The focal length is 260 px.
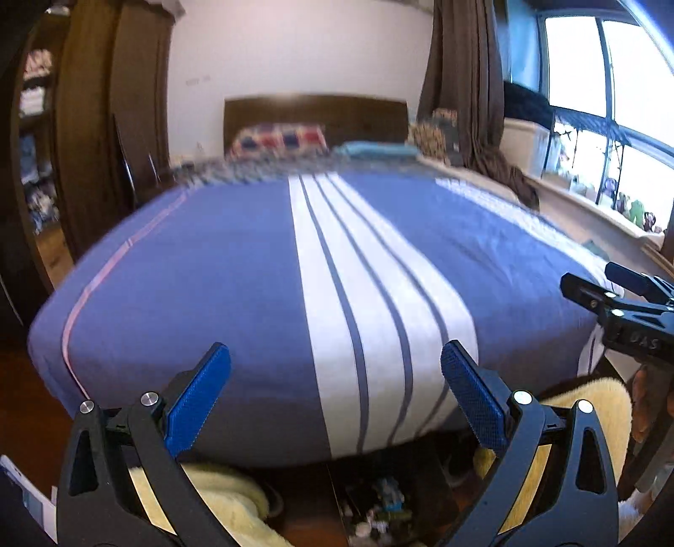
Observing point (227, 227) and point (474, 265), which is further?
point (227, 227)

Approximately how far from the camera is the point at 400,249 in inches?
17.32

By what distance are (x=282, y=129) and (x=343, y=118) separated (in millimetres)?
561

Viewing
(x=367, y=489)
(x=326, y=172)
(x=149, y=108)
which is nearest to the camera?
(x=367, y=489)

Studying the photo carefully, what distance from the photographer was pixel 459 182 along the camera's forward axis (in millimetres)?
1140

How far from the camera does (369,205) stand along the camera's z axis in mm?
663

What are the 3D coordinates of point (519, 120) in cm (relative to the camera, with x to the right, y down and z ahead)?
(108.9, -90.9, 107.9)

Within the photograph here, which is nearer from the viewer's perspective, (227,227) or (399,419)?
(399,419)

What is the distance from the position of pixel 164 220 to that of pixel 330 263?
0.496 metres

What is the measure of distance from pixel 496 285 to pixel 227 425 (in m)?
0.415

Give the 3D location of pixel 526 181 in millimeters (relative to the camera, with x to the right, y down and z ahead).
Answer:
(1024, -486, 1076)

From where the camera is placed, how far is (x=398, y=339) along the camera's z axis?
275 millimetres

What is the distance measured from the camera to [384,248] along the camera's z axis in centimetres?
44.5

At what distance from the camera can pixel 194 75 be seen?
1.409 m

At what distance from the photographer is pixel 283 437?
27.2cm

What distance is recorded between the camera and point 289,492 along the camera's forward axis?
1.472 ft

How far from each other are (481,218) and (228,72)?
207.4cm

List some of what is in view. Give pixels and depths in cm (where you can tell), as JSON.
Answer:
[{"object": "teal folded cloth", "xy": [379, 149], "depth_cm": 158.5}, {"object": "brown wardrobe", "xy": [105, 126]}]
